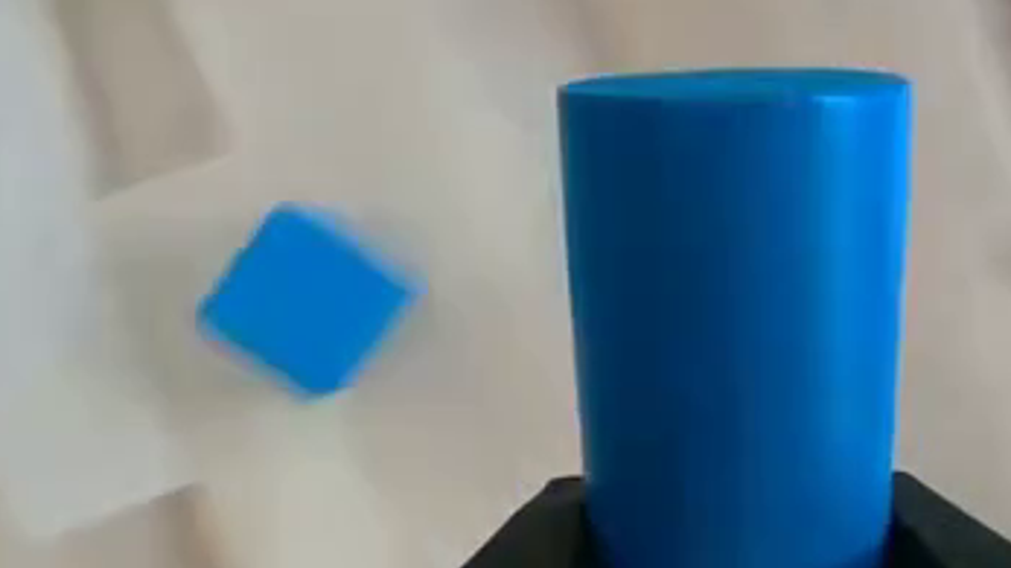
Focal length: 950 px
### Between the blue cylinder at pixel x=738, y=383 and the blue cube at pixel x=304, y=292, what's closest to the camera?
blue cylinder

